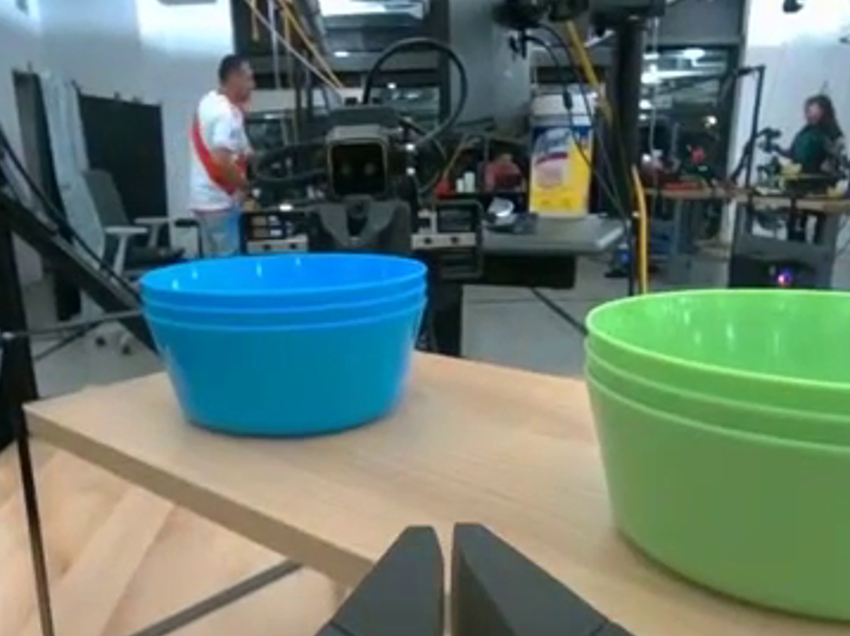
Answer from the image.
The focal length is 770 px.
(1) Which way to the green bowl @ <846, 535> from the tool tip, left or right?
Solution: I'd say right.
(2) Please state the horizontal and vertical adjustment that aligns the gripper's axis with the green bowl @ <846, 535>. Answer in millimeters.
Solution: Go 90 mm to the right and 23 mm down.
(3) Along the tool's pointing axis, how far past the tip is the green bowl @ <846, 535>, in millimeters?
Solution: 48 mm or so.
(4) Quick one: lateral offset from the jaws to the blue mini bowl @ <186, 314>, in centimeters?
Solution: From here, 8.0 cm to the left.
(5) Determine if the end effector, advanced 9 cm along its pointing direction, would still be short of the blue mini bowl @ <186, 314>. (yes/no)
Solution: yes
